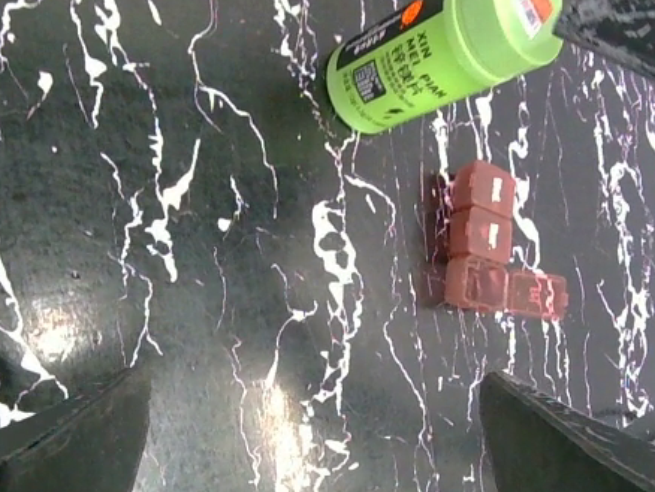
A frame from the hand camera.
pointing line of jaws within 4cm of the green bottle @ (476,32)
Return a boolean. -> False
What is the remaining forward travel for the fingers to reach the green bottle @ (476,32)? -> About 14.8cm, forward only.
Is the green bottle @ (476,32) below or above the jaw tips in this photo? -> In the photo, the green bottle @ (476,32) is above the jaw tips.
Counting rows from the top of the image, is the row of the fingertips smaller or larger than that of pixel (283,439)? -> The row number is smaller for the fingertips.
